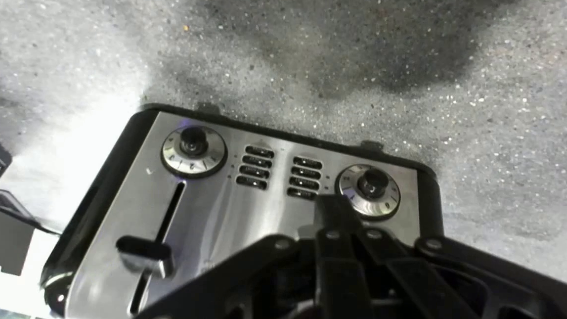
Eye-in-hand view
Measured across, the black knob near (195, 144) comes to 1.8 cm.
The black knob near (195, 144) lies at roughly 26.3 cm from the camera.
